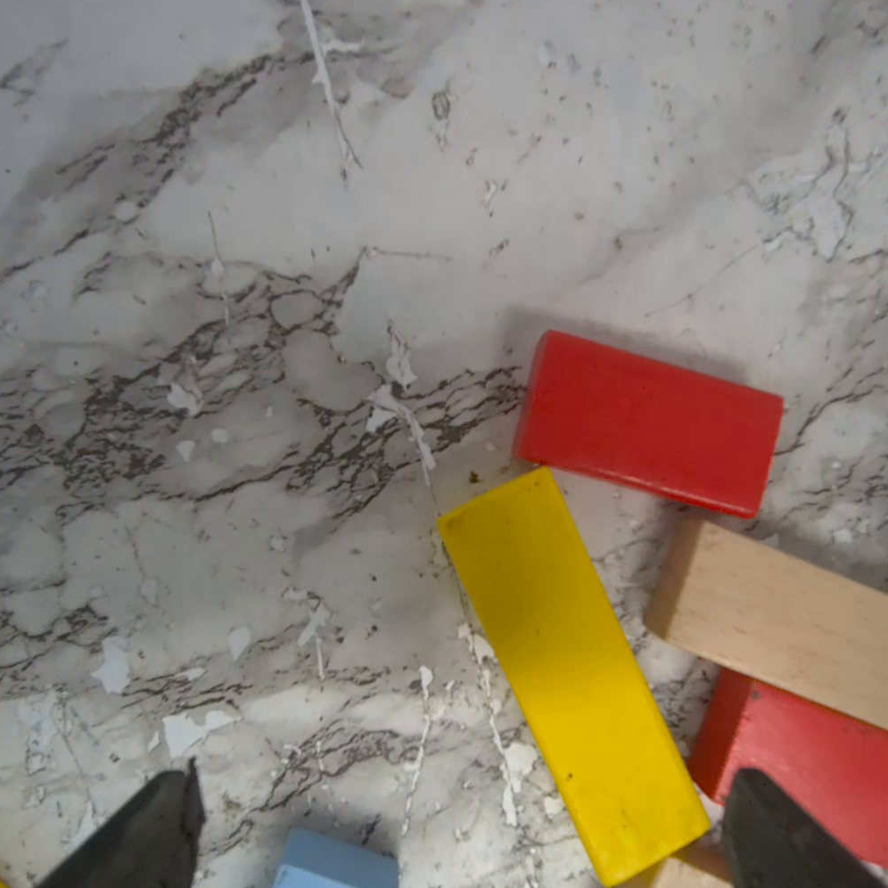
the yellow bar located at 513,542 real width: 2.9 centimetres
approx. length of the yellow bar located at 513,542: 9.2 centimetres
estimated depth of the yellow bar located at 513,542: 14.3 centimetres
